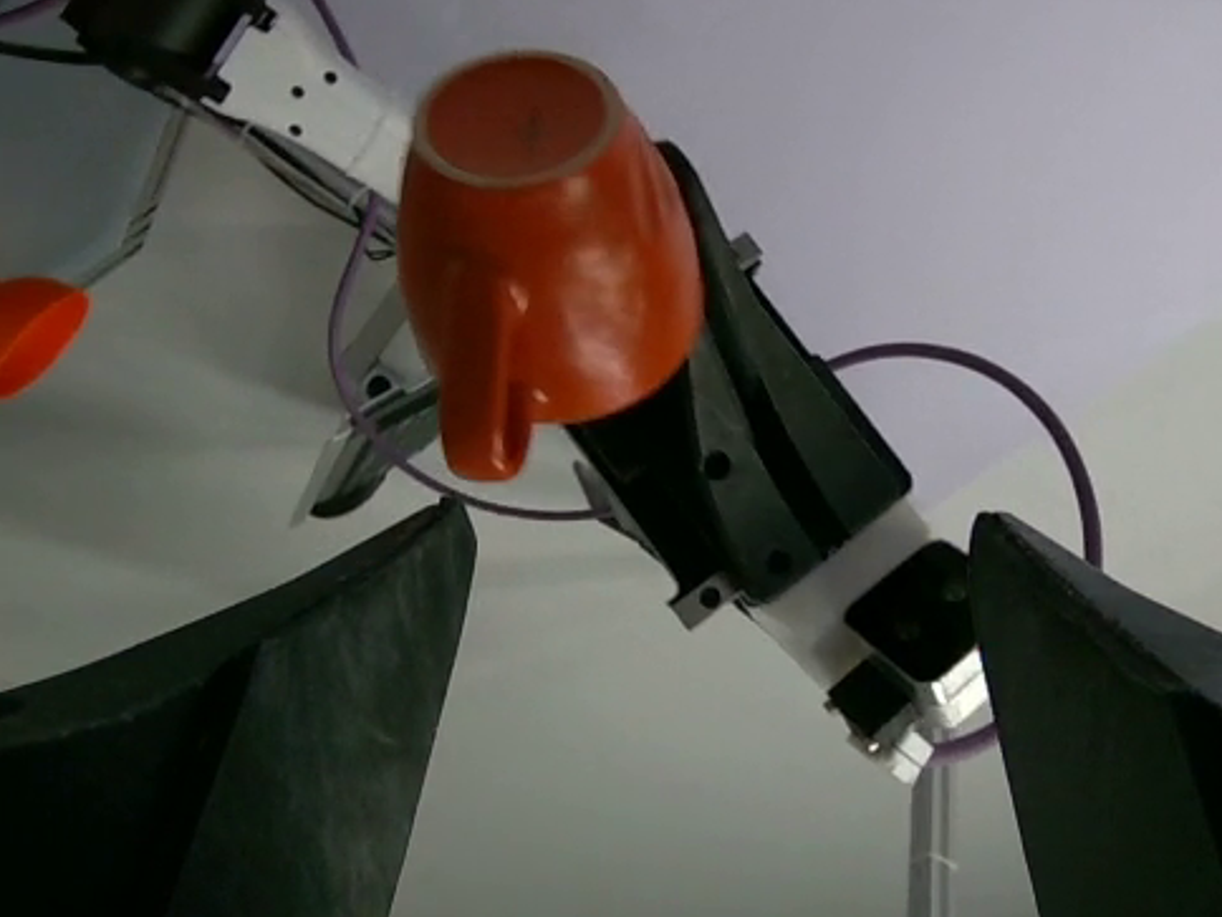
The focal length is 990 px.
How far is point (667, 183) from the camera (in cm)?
20.0
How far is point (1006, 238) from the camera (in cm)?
89.1
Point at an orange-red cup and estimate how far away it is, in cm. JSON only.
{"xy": [544, 233], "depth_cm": 17.6}
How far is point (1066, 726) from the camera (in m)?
0.102
